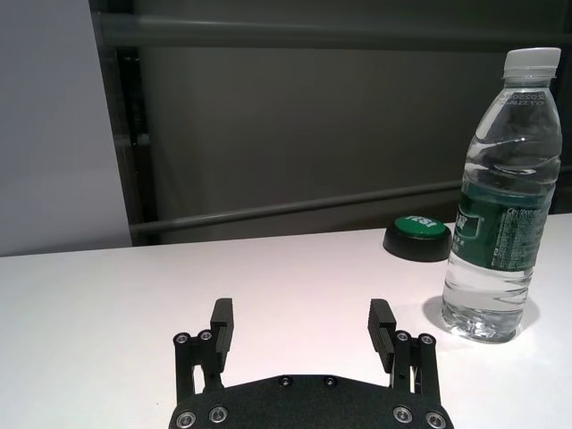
Prompt: how long is the thing, the bottle
Response: 0.228 metres

